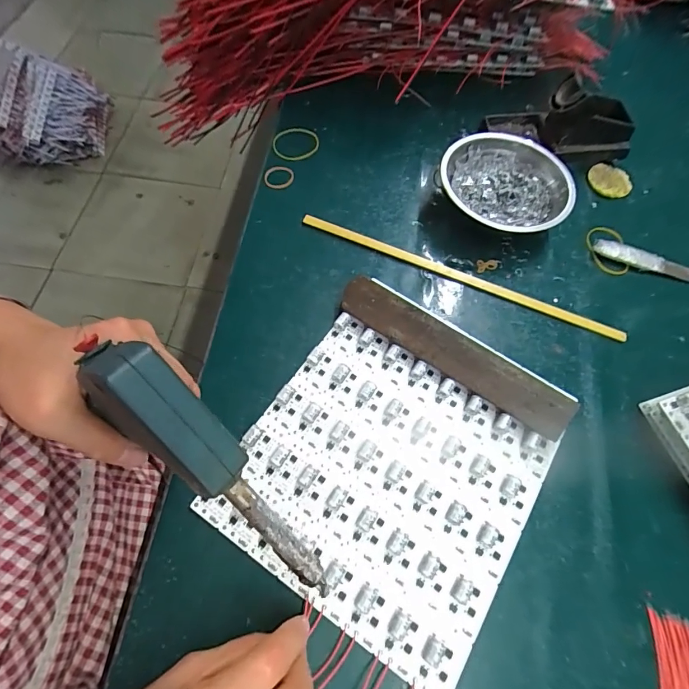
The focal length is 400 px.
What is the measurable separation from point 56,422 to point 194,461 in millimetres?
82

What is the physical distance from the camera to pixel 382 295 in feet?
1.096

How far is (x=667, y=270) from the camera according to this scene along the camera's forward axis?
1.298ft

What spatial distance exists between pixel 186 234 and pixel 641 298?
131.2 cm

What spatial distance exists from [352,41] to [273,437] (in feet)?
1.530

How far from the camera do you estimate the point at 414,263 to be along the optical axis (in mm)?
383

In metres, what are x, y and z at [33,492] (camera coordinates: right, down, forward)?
(-0.186, 0.089, 0.239)

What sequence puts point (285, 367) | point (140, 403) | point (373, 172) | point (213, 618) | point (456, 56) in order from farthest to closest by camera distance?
point (456, 56) > point (373, 172) > point (285, 367) > point (213, 618) > point (140, 403)

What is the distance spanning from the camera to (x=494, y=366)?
1.031ft

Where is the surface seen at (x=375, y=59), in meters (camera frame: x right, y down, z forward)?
(0.037, -0.344, 0.483)

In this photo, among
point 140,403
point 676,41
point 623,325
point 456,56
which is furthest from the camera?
point 676,41

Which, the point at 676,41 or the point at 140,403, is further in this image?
the point at 676,41

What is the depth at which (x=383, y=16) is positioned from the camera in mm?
450

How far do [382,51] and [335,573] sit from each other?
0.548 metres

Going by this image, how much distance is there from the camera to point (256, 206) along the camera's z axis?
0.410 metres

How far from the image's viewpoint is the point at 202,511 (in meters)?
0.277

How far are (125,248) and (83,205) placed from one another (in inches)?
9.37

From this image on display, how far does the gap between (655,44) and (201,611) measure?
0.882m

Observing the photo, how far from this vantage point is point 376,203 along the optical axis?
41.2 cm

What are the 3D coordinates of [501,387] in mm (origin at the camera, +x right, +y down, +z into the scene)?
(123, 34, 313)

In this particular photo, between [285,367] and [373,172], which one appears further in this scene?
[373,172]

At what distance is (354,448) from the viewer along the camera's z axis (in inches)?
11.96

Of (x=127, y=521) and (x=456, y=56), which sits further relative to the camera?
(x=456, y=56)
